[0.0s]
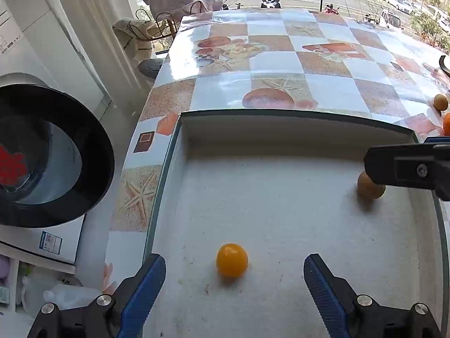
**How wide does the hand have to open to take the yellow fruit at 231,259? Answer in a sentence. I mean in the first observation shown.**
My estimate is 2.0 cm.

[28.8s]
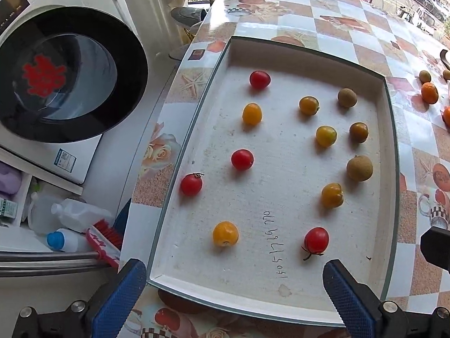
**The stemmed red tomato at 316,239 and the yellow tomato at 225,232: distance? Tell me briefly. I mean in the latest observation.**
7.8 cm

